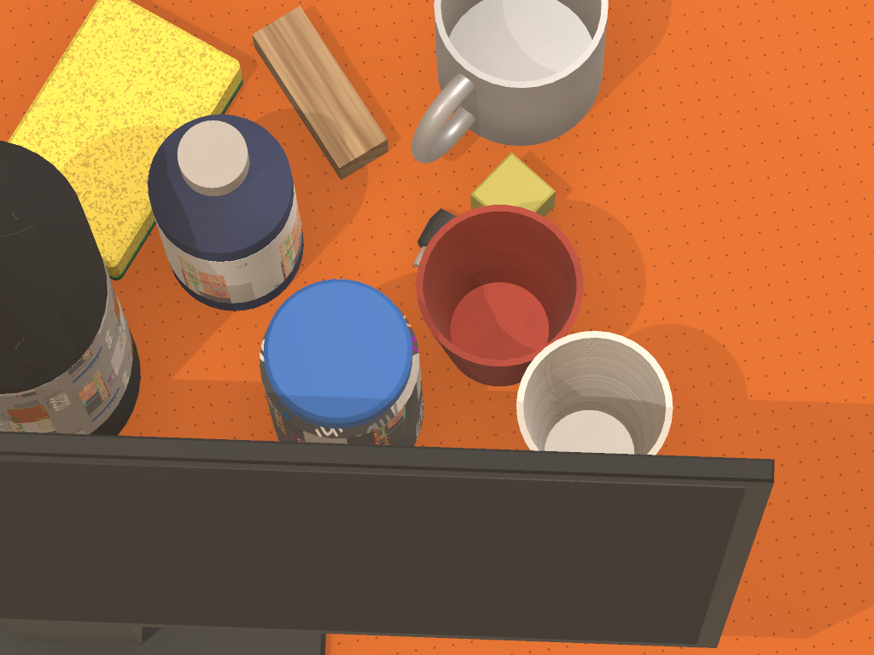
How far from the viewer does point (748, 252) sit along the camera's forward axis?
1.77m

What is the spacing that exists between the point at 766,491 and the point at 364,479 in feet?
0.44

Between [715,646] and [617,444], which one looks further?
[617,444]

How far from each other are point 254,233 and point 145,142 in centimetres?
11.8

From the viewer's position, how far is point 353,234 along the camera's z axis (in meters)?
1.78

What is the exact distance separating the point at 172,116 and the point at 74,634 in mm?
245

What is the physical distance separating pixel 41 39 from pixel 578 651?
0.38 m

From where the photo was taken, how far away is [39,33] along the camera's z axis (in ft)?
5.93

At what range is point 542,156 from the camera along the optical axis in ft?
5.87

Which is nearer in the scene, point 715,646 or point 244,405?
point 715,646

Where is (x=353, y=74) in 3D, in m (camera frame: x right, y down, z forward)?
(-0.039, -0.118, 1.799)

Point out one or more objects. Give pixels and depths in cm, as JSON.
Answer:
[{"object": "jar", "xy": [342, 368], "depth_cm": 163.9}, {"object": "mug", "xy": [512, 55], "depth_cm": 179.6}]

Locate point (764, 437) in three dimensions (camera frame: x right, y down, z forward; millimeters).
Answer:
(149, 50, 1754)

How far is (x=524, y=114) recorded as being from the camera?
1.74 metres

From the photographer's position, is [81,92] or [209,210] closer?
[209,210]

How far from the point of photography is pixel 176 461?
1.28 meters

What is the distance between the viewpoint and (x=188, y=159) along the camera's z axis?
1.64 metres

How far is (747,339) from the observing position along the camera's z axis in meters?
1.77
